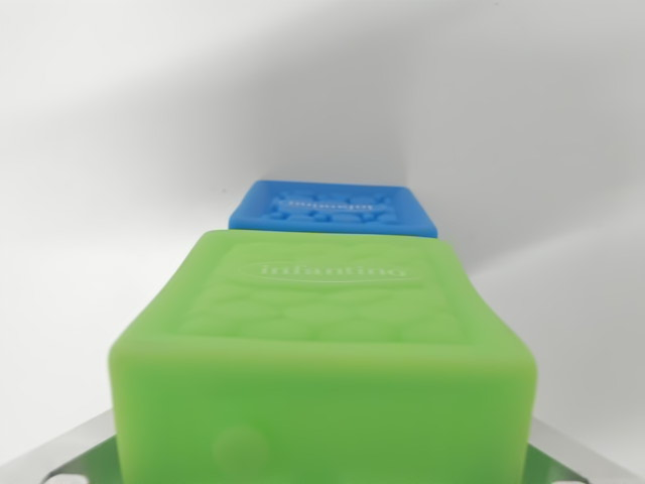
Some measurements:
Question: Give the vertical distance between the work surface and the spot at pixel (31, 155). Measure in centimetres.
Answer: 0.0cm

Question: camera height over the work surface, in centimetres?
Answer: 17.3cm

